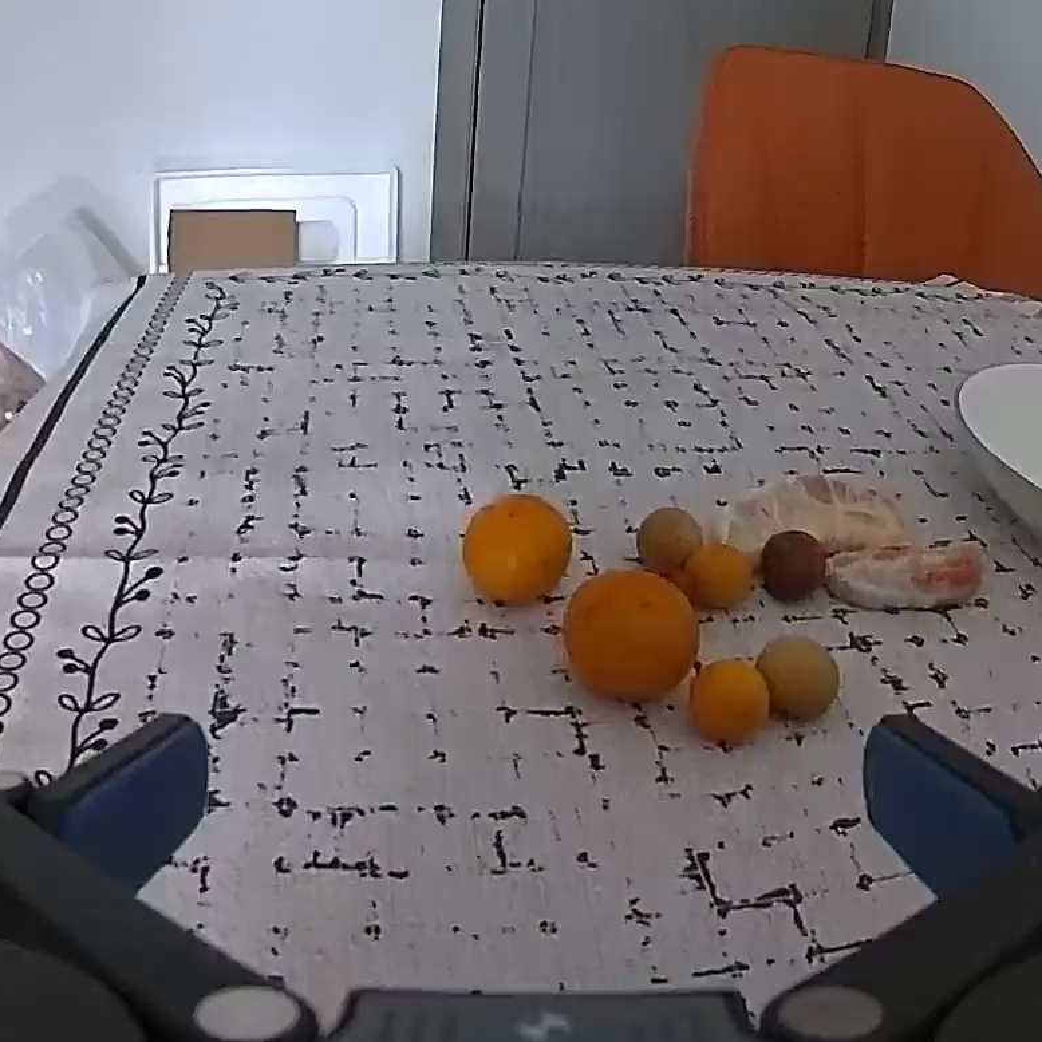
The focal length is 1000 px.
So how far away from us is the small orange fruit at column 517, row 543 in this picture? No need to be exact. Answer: 0.34 m
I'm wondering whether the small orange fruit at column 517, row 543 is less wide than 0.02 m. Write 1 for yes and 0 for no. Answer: 0
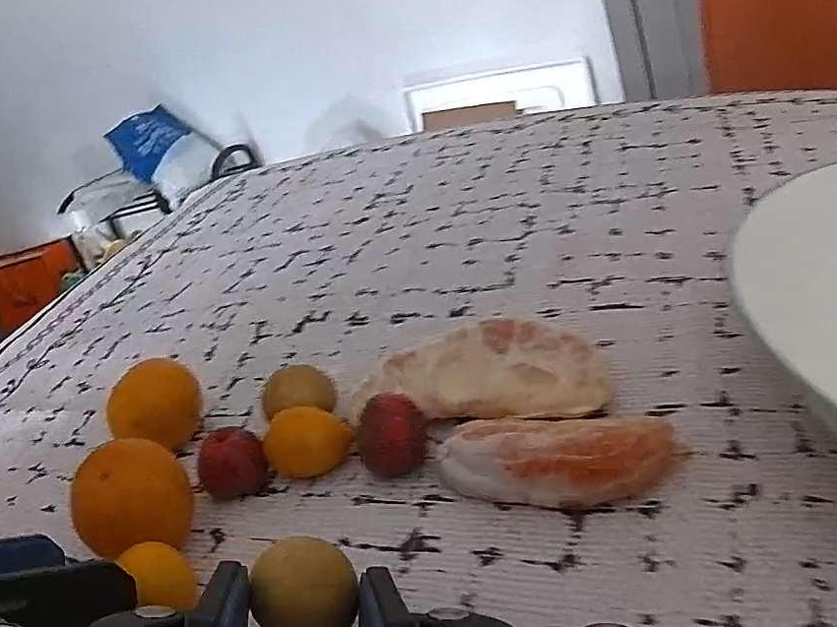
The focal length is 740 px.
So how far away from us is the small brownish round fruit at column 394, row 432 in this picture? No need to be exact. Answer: 0.22 m
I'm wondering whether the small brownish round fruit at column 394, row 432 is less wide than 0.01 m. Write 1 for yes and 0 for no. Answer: 0
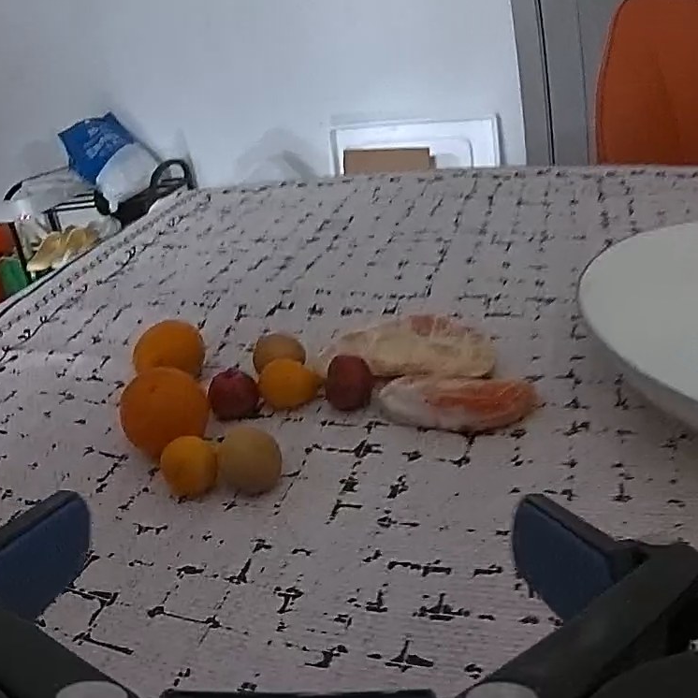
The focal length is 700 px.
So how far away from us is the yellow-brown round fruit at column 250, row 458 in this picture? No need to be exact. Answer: 0.28 m
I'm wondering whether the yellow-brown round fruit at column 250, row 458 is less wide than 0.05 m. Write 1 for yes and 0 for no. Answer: 1
